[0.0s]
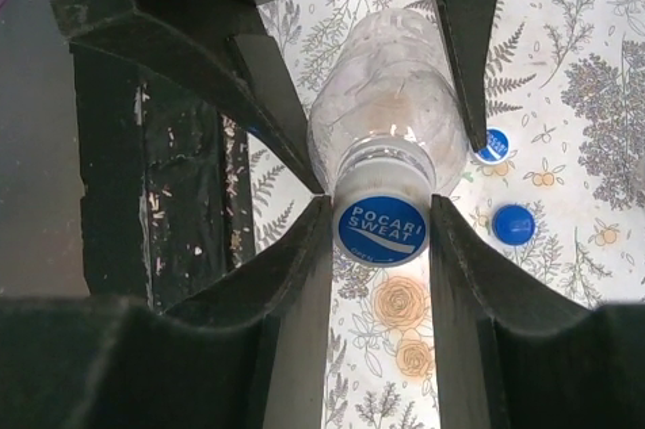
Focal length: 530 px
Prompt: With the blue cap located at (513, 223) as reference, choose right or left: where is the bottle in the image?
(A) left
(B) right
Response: A

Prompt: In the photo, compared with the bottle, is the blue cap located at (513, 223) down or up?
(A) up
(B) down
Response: B

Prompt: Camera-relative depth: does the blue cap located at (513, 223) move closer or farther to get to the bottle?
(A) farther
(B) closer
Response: B

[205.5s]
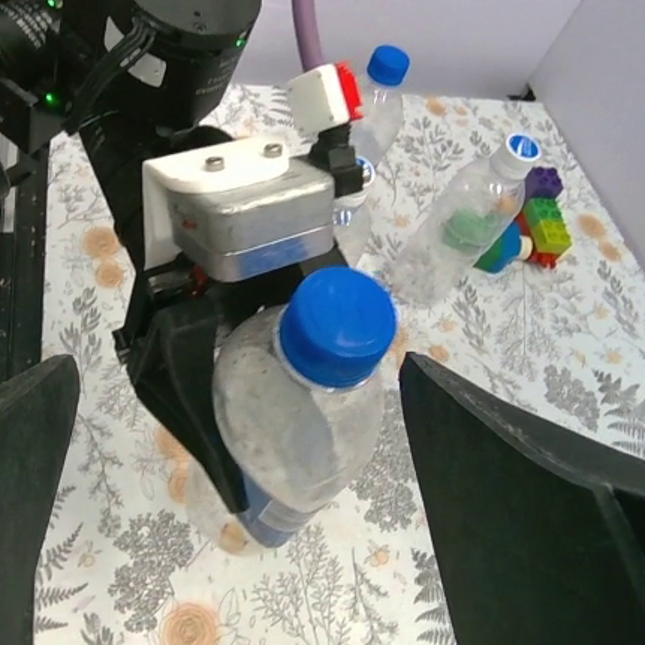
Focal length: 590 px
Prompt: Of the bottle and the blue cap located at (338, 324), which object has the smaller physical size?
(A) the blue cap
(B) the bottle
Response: A

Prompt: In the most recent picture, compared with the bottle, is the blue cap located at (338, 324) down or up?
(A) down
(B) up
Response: A

